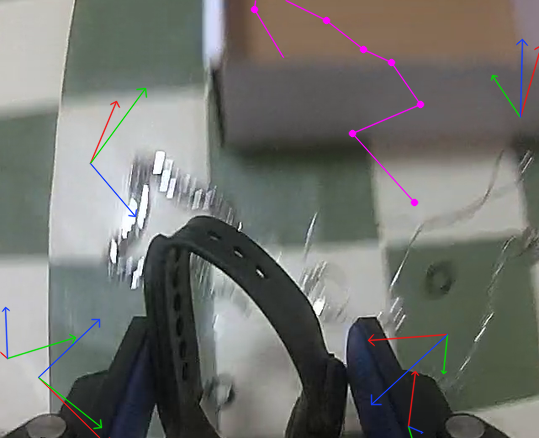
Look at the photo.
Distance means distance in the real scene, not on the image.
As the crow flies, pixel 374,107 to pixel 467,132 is 0.067m.
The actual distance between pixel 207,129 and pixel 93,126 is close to 0.062m.
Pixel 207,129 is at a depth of 0.264m.
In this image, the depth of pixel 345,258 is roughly 0.249m.
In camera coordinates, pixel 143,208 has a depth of 0.251m.
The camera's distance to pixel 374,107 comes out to 0.241m.
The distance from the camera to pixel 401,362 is 0.237m.
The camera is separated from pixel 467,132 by 0.270m.
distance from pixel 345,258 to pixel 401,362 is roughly 0.058m
